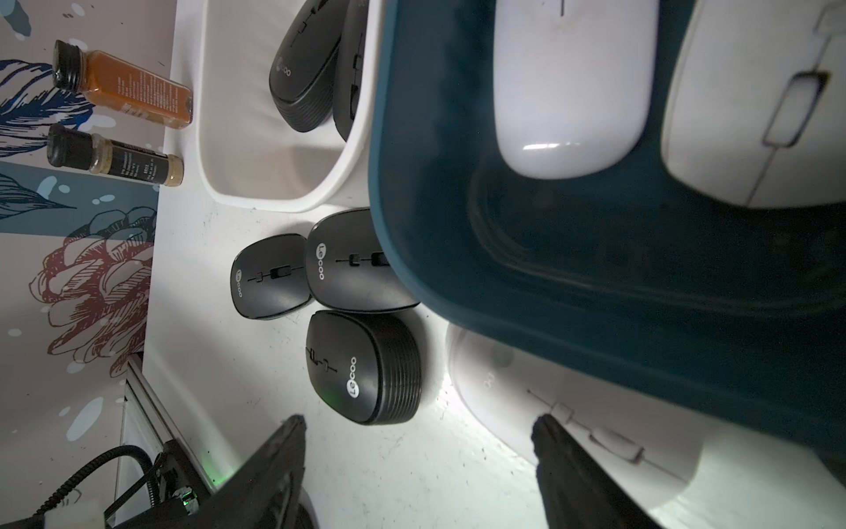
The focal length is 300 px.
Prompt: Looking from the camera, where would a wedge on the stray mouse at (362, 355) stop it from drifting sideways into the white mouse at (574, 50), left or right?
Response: right

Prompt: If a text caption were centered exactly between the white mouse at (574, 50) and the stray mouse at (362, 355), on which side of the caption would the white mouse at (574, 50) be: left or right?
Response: right

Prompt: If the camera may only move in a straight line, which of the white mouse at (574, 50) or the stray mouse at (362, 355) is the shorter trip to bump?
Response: the white mouse

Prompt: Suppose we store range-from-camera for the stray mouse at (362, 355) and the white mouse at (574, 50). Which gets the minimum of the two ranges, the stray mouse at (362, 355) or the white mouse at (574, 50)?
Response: the white mouse

